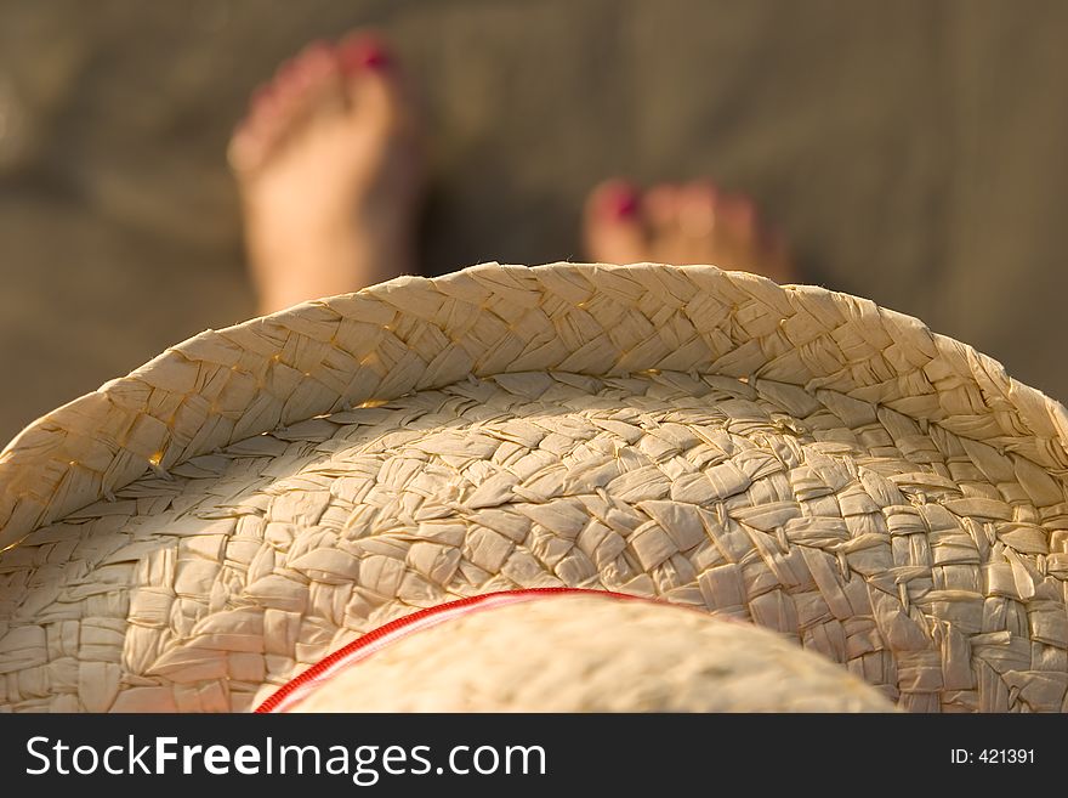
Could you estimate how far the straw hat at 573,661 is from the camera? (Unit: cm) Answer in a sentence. The distance between the lens and the straw hat at 573,661 is 38.2 centimetres.
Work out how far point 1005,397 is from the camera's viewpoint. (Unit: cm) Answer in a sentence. Point 1005,397 sits 45.7 centimetres from the camera.
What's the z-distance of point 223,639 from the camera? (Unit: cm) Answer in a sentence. Point 223,639 appears at a camera distance of 43.3 centimetres.
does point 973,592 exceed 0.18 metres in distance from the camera Yes.
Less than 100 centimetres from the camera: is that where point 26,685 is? Yes.
